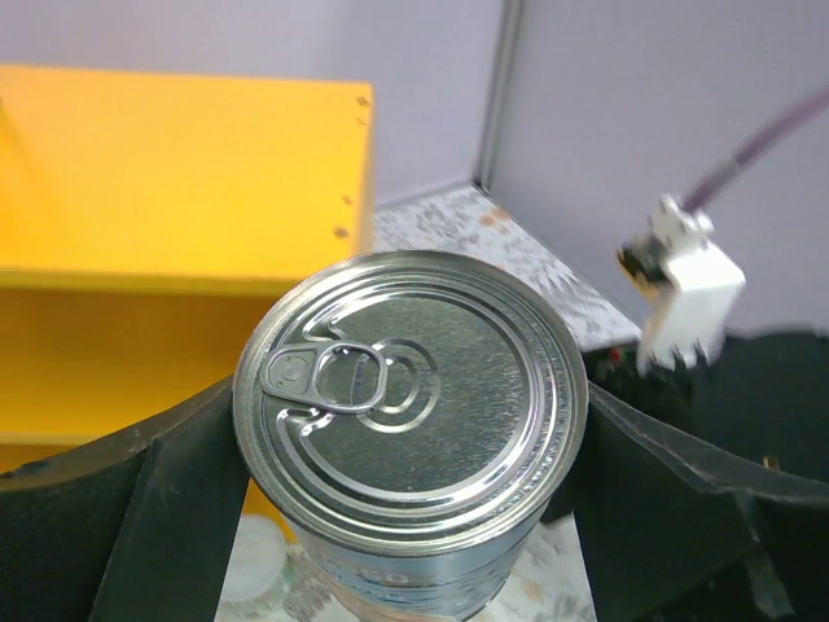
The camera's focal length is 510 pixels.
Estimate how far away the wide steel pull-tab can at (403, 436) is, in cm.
11.4
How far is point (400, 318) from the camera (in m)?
0.124
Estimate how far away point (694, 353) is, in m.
0.268
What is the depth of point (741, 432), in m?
0.164
